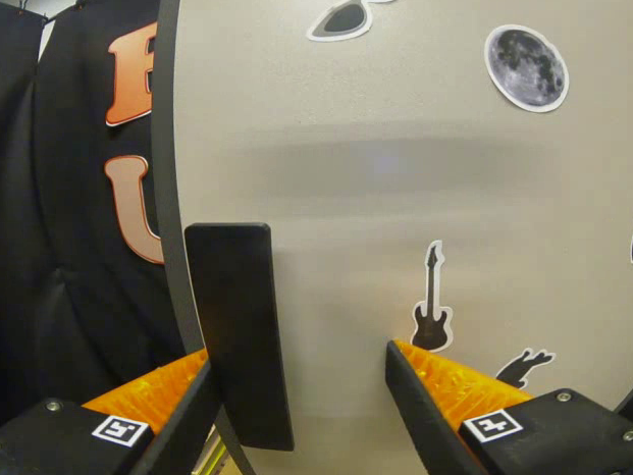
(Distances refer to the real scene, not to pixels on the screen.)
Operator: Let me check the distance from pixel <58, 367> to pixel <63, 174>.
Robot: ~622 millimeters
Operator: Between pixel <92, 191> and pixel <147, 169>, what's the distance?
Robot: ~193 millimeters
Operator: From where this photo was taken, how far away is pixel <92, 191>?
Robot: ~677 millimeters
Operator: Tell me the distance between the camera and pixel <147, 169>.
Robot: ~638 millimeters
